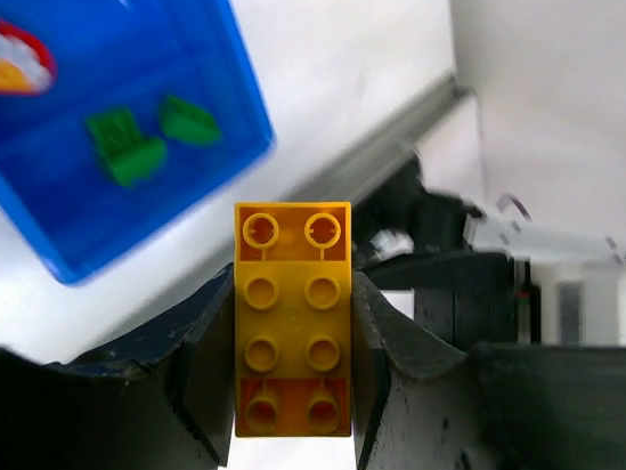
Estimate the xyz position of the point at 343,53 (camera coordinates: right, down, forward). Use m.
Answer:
(0.037, -0.217, 0.528)

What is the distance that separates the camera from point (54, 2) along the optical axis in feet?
1.01

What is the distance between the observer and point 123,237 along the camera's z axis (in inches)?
12.26

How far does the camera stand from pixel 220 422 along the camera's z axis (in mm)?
112

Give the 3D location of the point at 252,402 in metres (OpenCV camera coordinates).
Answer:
(-0.015, 0.043, 0.115)

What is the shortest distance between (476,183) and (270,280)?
0.81 metres

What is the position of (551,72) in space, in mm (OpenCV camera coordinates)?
(360, -245, 665)

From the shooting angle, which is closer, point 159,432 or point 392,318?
point 159,432

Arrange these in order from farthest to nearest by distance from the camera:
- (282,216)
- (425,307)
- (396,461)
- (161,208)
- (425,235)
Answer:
(425,235) → (161,208) → (425,307) → (282,216) → (396,461)

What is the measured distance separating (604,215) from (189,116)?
27.38 inches

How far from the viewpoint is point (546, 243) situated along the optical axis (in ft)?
1.67

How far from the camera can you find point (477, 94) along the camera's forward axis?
0.77 meters

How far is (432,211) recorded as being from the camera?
1.824 feet

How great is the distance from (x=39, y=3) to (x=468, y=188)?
2.358 ft

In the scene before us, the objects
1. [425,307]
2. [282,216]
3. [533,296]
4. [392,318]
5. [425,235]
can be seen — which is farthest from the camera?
[425,235]

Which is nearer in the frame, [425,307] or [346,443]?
[425,307]

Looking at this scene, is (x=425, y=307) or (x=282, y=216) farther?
(x=425, y=307)

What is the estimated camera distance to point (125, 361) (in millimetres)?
70

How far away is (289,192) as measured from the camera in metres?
0.52

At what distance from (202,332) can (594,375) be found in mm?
73

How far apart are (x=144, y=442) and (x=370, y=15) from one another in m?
0.58

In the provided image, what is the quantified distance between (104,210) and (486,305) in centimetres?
29.4

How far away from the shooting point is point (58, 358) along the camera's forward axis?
380 millimetres
